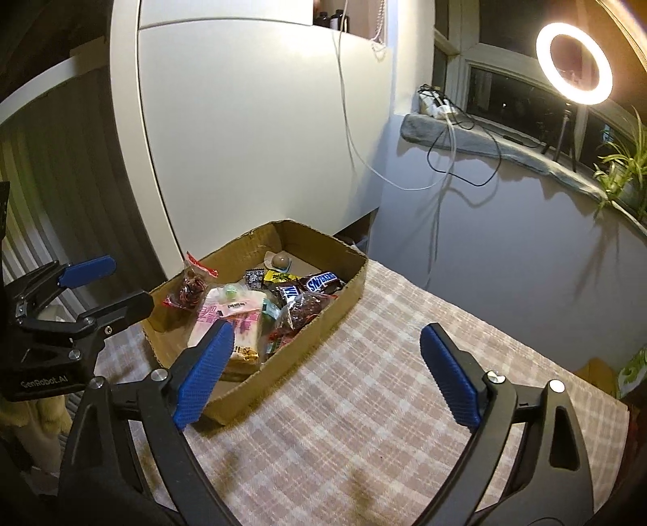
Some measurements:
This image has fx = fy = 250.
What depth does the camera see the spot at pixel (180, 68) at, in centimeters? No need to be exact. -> 22 centimeters
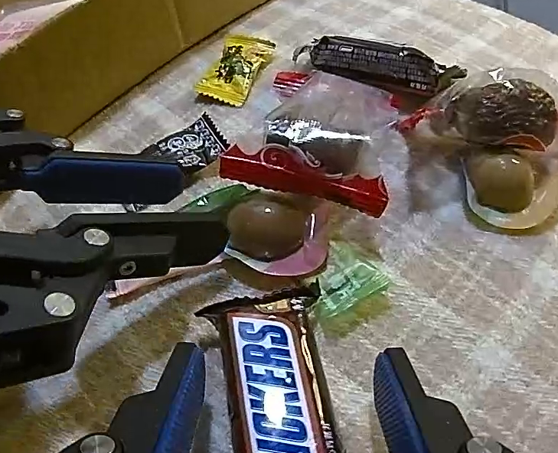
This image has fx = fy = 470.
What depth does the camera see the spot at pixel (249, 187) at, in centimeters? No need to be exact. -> 17 centimeters
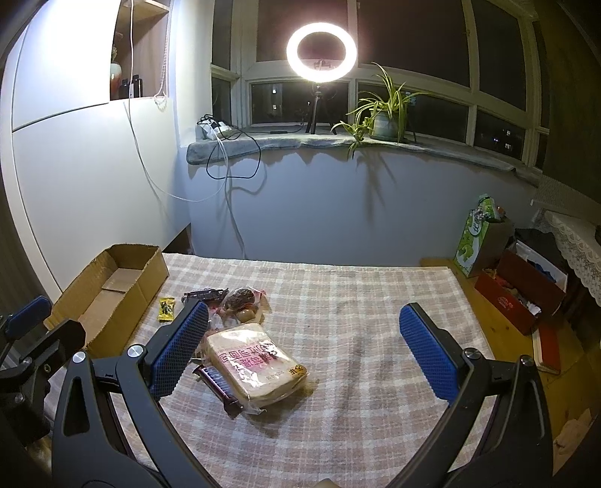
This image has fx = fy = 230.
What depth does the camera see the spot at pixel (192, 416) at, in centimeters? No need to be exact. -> 18 centimeters
